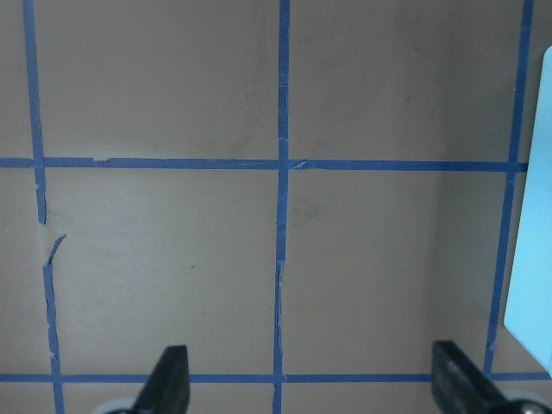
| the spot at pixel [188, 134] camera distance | 40 cm |
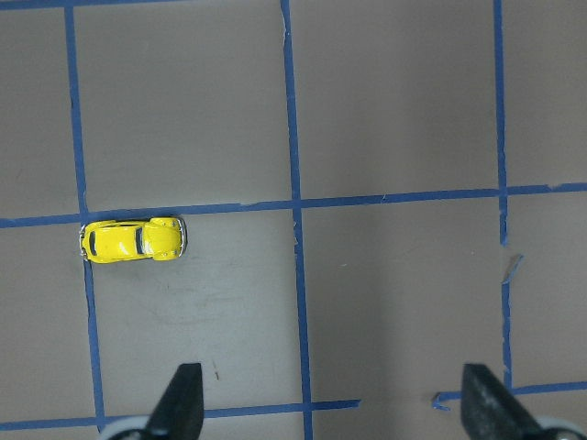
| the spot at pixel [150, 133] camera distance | 48 cm |
